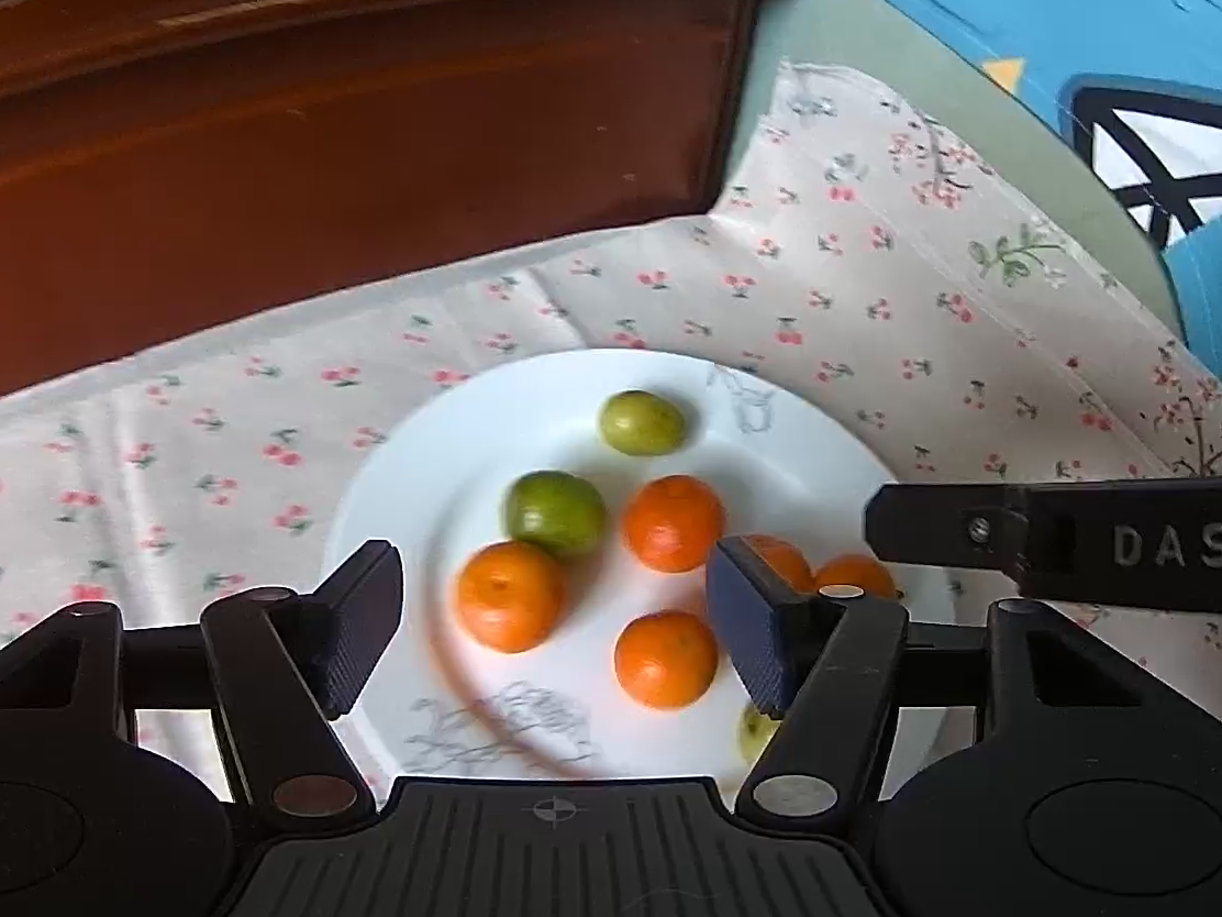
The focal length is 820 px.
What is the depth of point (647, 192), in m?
0.41
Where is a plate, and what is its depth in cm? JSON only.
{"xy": [443, 707], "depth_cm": 21.6}
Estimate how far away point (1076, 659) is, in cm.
7.6
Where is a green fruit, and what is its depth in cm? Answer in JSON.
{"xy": [639, 424], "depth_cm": 29.0}
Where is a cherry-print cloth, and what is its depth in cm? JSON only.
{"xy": [864, 266], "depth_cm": 37.0}
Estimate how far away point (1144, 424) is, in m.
0.27
